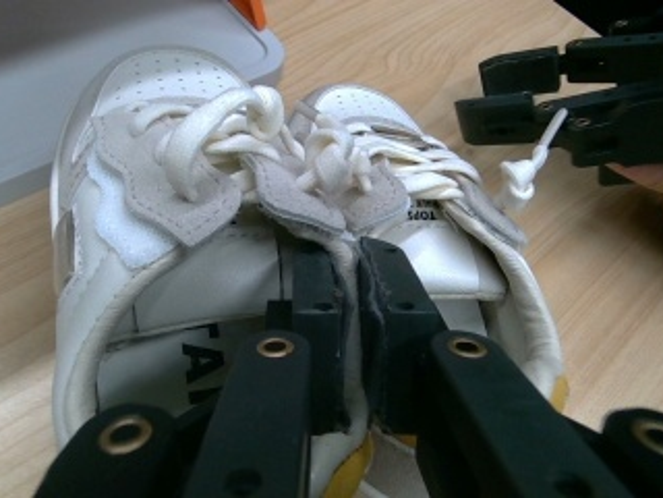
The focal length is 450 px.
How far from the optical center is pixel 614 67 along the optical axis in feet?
0.76

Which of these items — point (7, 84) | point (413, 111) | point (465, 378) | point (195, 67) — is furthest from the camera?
point (413, 111)

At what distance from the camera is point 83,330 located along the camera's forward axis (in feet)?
0.27

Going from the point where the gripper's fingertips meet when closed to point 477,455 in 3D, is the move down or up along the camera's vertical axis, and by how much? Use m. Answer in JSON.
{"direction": "down", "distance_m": 0.017}

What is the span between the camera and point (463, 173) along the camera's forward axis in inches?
5.19

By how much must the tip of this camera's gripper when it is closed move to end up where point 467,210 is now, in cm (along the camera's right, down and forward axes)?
(3.4, -1.8, 0.8)

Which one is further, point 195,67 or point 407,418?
point 195,67

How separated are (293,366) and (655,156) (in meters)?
0.20

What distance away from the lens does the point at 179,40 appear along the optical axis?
0.777 ft

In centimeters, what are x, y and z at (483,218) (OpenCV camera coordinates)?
(4.0, -0.8, 12.1)

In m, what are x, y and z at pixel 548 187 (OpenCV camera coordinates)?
(0.120, -0.034, 0.259)

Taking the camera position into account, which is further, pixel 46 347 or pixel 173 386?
pixel 46 347

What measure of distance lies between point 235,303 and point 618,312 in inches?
8.28

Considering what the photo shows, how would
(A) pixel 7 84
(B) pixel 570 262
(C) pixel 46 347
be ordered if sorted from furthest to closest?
(B) pixel 570 262, (A) pixel 7 84, (C) pixel 46 347

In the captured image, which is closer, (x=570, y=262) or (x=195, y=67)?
(x=195, y=67)

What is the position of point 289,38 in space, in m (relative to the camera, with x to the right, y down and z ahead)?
(-0.026, -0.128, 0.271)

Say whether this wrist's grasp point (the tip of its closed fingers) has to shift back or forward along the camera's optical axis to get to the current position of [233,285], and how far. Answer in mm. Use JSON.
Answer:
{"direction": "back", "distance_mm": 18}

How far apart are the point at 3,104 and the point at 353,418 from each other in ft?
0.70

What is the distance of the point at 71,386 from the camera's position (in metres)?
0.08

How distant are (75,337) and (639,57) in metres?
0.26

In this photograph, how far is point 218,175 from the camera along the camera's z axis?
0.316 feet

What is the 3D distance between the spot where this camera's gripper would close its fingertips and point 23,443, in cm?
12.4

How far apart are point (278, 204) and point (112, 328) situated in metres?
0.04

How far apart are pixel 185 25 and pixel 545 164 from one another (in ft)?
0.72

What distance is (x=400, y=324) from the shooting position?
0.08 m

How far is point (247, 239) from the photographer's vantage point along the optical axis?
98mm

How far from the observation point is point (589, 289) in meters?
0.23
